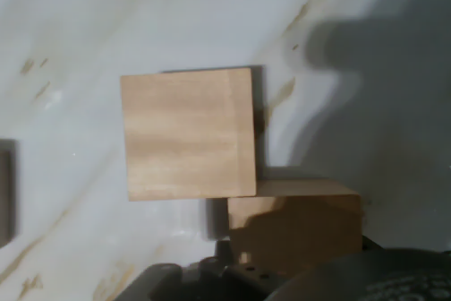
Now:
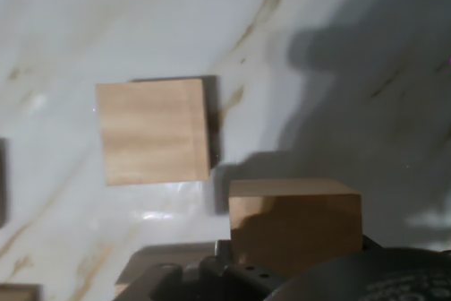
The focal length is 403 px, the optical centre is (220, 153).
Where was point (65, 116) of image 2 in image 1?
[84, 114]
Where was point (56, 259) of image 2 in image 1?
[71, 281]
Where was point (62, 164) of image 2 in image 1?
[79, 170]
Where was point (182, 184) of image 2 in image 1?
hidden
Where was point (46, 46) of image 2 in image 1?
[63, 32]
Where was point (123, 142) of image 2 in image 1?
[152, 147]
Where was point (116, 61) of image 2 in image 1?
[144, 50]
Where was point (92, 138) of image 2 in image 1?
[114, 141]
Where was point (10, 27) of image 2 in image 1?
[22, 10]
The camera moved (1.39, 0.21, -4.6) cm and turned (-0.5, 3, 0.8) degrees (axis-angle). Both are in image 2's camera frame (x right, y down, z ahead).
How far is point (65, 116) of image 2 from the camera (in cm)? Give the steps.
Same point in image 1: (84, 114)
Lens distortion: small
Corrected for the turn = (84, 114) rotated by (0.5, -3, -0.8) degrees = (59, 112)
Disparity in x = 59 - 65 = -6 px, too small to triangulate
Depth ≈ 28.6 cm
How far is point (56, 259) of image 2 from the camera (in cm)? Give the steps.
Same point in image 1: (71, 281)
Lens distortion: small
Corrected for the turn = (71, 281) rotated by (0.5, -3, -0.8) degrees = (49, 282)
Disparity in y = 282 - 259 = 23 px
Pixels from centre = 282 - 153 = 129 px
Depth = (focal length * move down - pixels from centre * move ahead) / disparity = (403 * 0.21 - 129 * (-4.6)) / 23 = (84.63 - (-593.4)) / 23 = 678.03 / 23 = 29.5 cm
